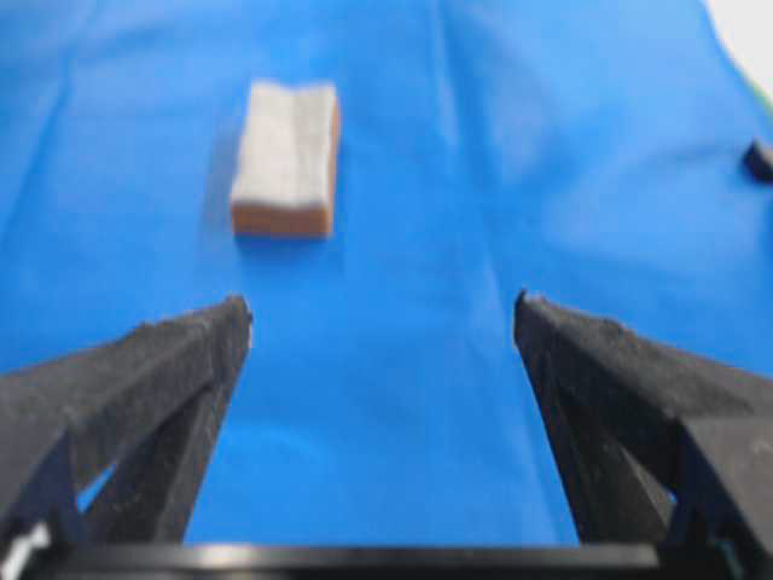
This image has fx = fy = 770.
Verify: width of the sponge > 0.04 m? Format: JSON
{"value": true}
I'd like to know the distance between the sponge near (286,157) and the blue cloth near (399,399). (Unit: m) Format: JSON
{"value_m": 0.161}
